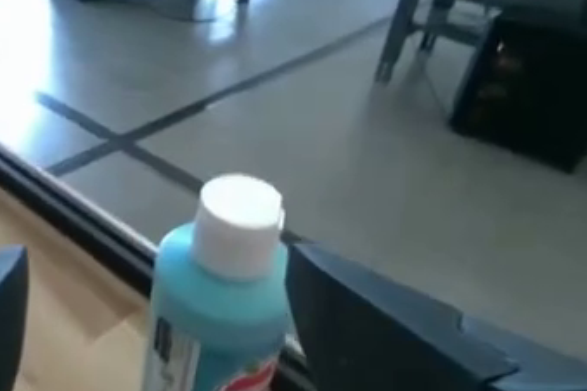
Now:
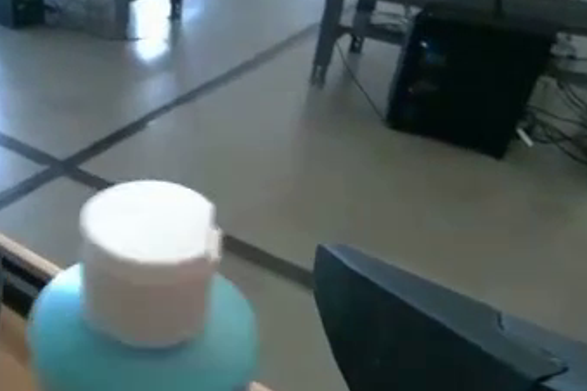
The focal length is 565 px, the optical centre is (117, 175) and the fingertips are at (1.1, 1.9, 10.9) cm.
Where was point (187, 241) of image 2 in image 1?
[263, 217]
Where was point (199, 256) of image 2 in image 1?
[271, 226]
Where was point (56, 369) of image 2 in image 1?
[173, 282]
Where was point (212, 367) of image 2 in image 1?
[270, 296]
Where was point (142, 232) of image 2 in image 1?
[240, 209]
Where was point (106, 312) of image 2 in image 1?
[209, 252]
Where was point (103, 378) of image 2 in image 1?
[203, 292]
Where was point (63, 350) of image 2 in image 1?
[179, 272]
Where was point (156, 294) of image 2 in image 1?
[241, 247]
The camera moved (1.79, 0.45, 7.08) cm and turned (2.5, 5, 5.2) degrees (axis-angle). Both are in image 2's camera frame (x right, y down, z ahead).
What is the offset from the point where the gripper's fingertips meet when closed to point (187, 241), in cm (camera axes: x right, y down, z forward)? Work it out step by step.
Same point in image 1: (263, 217)
Lens distortion: small
Without the rotation = (263, 217) rotated by (-2.5, -5, -5.2) degrees = (216, 230)
Shift in x = 216 − 187 = 29 px
Pixels from centre = 216 − 117 = 99 px
Depth = (focal length × move right − pixels from centre × move ahead) / shift = (565 × 1.79 − 99 × 7.08) / 29 = (1011.35 − 700.92) / 29 = 310.43 / 29 = 10.7 cm
Right of the camera = (x − centre x) × depth / focal length = (187 − 117) × 10.7 / 565 = 1.3 cm
Down from the camera = (y − centre y) × depth / focal length = (241 − 175) × 10.7 / 565 = 1.2 cm
From the fingertips = (right, down, depth) − fingertips = (1.3, 1.2, 10.7) − (1.1, 1.9, 10.9) = (0.2, -0.7, -0.2) cm
Between the fingers? yes
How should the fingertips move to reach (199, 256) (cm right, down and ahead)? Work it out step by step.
Same point in image 1: (271, 226)
Lens distortion: small
Without the rotation = (271, 226) rotated by (-2.5, -5, -5.2) degrees = (225, 238)
Shift in x = 225 − 199 = 26 px
Pixels from centre = 225 − 117 = 108 px
Depth = (focal length × move right − pixels from centre × move ahead) / shift = (565 × 1.79 − 108 × 7.08) / 26 = (1011.35 − 764.64) / 26 = 246.71 / 26 = 9.5 cm
Right of the camera = (x − centre x) × depth / focal length = (199 − 117) × 9.5 / 565 = 1.4 cm
Down from the camera = (y − centre y) × depth / focal length = (256 − 175) × 9.5 / 565 = 1.4 cm
From the fingertips = (right, down, depth) − fingertips = (1.4, 1.4, 9.5) − (1.1, 1.9, 10.9) = (0.3, -0.5, -1.4) cm
Between the fingers? yes
